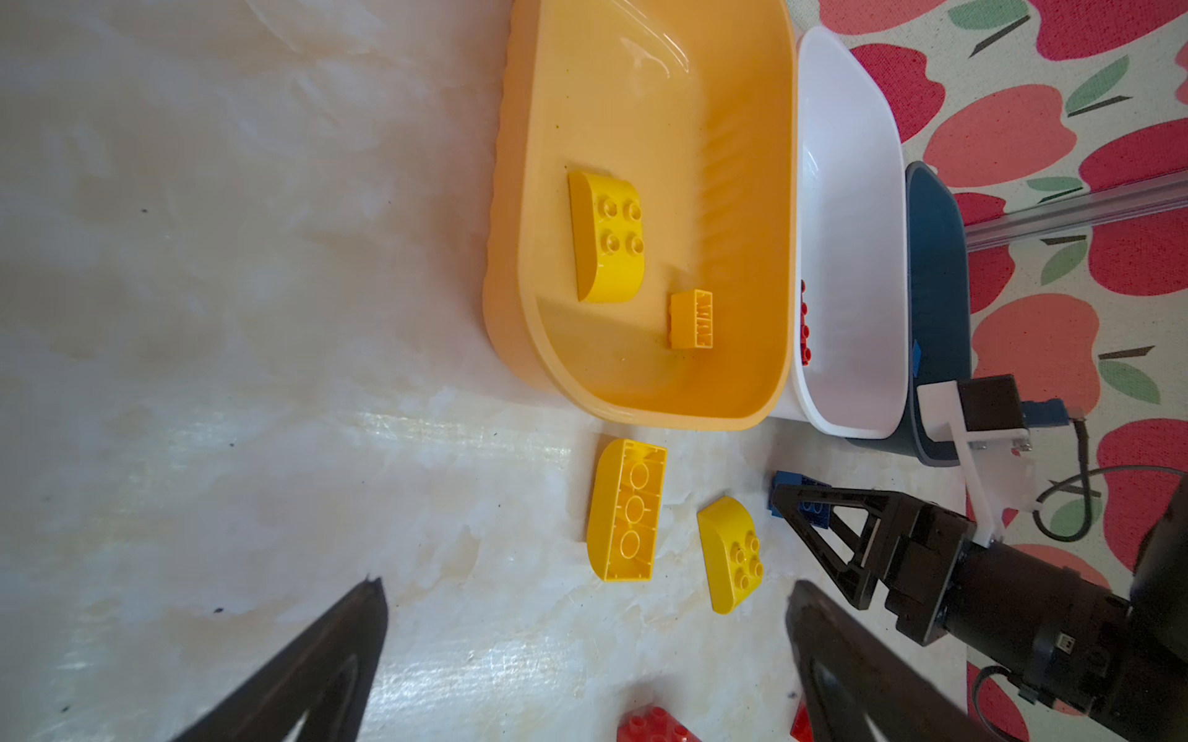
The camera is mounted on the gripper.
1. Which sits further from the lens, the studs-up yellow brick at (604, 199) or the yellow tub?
the yellow tub
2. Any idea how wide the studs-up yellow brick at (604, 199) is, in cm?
3.6 cm
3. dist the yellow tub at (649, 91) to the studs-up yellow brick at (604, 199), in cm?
10.1 cm
